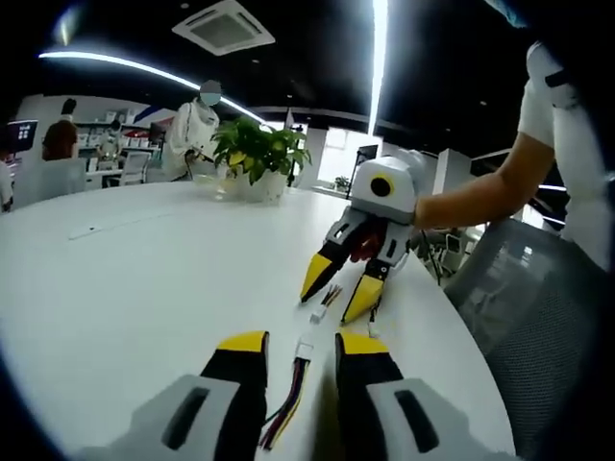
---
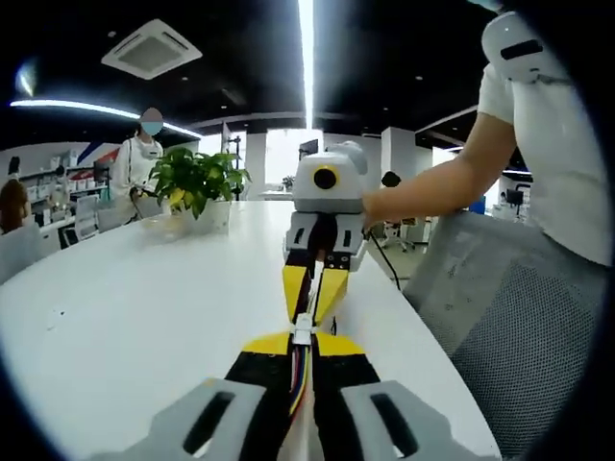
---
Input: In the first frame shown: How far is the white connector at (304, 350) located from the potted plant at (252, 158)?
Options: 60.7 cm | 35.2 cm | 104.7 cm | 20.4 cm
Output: 60.7 cm
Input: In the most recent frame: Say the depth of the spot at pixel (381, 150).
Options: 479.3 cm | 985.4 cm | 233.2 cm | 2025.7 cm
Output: 479.3 cm
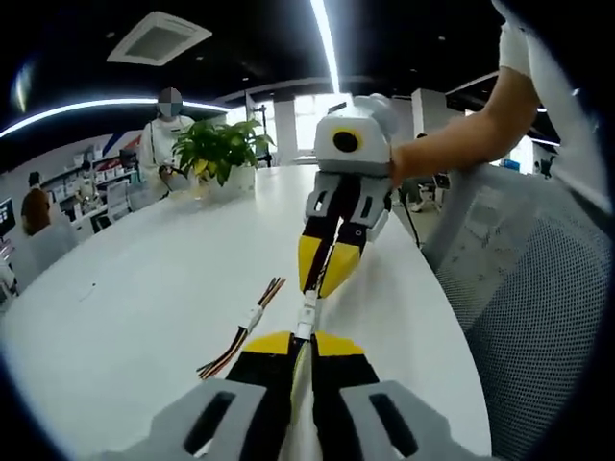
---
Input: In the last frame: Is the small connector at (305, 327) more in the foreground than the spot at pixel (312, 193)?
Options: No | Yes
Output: Yes
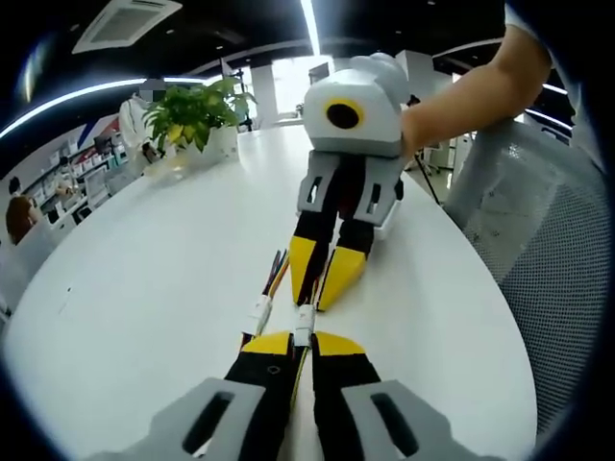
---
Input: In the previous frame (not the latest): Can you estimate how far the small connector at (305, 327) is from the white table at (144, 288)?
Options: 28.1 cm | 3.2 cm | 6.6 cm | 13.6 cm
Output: 28.1 cm
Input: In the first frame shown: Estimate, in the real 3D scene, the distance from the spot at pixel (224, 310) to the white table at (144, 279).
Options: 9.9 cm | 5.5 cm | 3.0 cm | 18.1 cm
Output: 9.9 cm
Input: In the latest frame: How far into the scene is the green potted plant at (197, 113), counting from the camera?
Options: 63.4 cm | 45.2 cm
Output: 45.2 cm
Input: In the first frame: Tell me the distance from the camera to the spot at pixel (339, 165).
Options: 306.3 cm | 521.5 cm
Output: 521.5 cm
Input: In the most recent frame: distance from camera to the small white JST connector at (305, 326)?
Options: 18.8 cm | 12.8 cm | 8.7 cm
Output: 12.8 cm
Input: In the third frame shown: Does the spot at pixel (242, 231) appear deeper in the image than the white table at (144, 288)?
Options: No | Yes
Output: Yes
